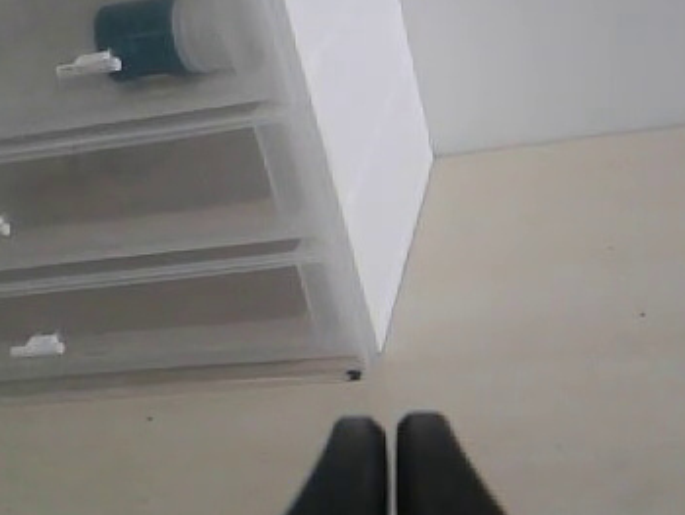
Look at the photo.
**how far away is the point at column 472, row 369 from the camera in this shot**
Maybe 47.9 cm.

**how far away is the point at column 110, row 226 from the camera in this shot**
Maybe 51.0 cm.

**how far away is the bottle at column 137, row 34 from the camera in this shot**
Maybe 42.9 cm.

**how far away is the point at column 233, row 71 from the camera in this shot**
Maybe 43.3 cm.

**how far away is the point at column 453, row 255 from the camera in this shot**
Maybe 57.9 cm.

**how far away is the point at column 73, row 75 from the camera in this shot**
Maybe 44.0 cm.

